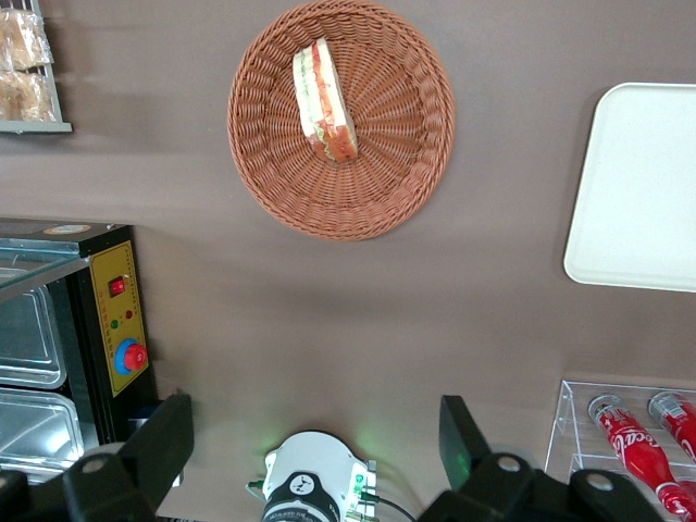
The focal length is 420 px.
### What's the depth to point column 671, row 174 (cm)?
55.1 cm

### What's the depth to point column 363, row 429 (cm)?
74.0 cm

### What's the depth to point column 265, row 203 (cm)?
58.2 cm

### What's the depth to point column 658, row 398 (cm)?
63.8 cm

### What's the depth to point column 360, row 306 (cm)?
66.9 cm

